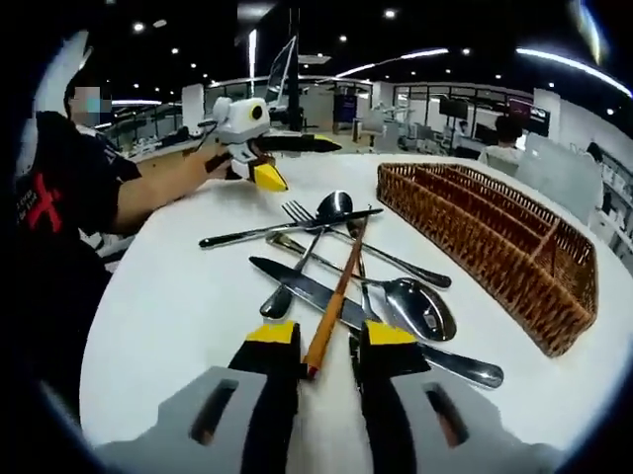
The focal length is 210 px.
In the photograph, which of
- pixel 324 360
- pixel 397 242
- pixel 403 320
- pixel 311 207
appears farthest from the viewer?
pixel 311 207

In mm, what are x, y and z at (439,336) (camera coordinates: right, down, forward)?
(79, 75, 117)

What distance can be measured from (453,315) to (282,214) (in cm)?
22.3

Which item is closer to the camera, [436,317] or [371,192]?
[436,317]

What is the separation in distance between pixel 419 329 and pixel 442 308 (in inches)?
1.08

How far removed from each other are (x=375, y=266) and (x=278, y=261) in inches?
3.54

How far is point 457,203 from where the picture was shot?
25.5 centimetres

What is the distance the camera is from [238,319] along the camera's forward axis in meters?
0.131

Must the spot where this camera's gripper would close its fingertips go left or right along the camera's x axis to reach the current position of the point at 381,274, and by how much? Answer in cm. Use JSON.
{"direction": "right", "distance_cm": 3.6}

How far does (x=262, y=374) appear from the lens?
0.062m

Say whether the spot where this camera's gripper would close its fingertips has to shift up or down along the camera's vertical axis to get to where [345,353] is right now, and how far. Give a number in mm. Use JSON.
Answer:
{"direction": "down", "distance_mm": 23}

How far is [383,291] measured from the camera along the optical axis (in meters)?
0.156

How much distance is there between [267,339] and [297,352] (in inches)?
0.60

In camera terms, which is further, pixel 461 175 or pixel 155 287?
pixel 461 175

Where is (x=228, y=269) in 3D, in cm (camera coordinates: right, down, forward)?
(-9.1, 3.7, 17.6)

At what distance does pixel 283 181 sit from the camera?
0.227m

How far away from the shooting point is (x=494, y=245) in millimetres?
139

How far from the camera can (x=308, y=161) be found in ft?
1.656

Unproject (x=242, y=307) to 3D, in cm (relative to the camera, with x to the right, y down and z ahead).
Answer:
(-6.4, 6.0, 14.1)

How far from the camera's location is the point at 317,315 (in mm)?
140

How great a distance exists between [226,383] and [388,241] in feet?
0.659

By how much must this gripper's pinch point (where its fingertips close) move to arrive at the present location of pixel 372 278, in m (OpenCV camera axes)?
(0.027, -0.013, 0.045)

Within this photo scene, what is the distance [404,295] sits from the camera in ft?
0.472

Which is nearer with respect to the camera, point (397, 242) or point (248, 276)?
point (248, 276)

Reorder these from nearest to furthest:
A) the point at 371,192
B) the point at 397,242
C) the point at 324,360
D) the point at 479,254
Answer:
the point at 324,360 < the point at 479,254 < the point at 397,242 < the point at 371,192

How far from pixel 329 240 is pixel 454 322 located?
145mm

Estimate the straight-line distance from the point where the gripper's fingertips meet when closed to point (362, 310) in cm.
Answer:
1.6
